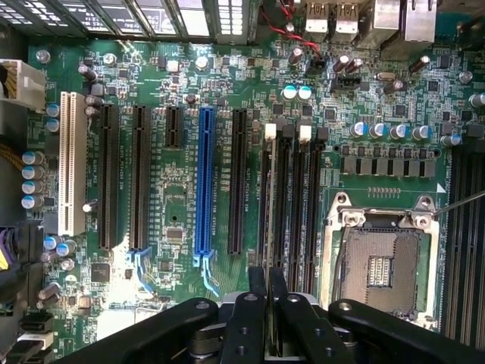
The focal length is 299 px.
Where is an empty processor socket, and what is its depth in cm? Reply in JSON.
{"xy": [378, 265], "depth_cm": 19.4}
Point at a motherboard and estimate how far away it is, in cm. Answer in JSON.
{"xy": [227, 83], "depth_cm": 19.0}
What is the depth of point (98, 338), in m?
0.191
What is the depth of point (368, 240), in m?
0.193
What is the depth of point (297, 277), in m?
0.192
